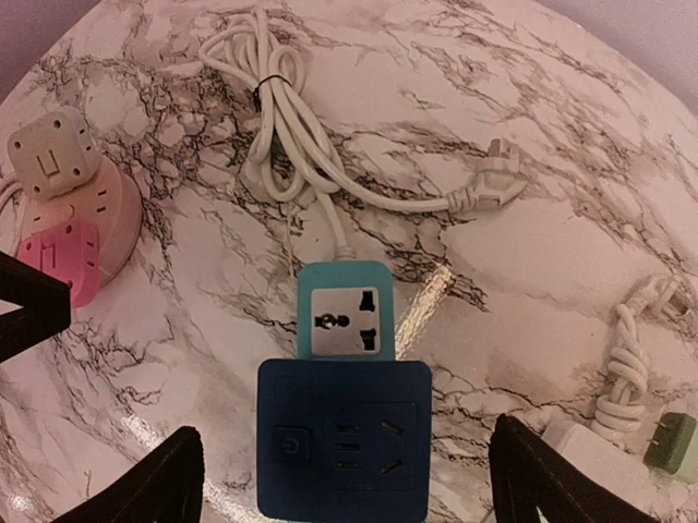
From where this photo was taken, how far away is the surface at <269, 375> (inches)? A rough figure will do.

5 in.

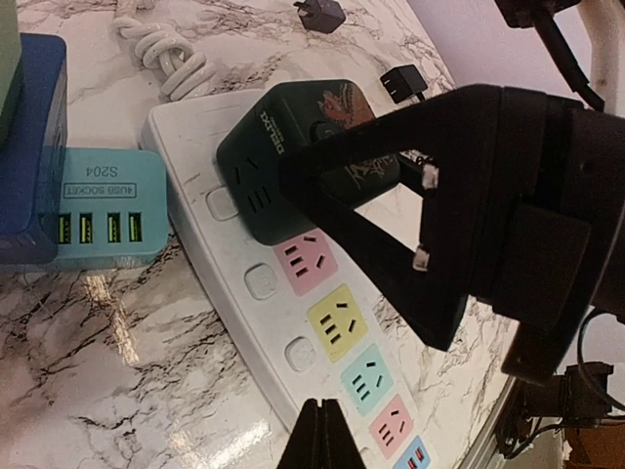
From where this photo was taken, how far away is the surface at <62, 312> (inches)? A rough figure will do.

5 in.

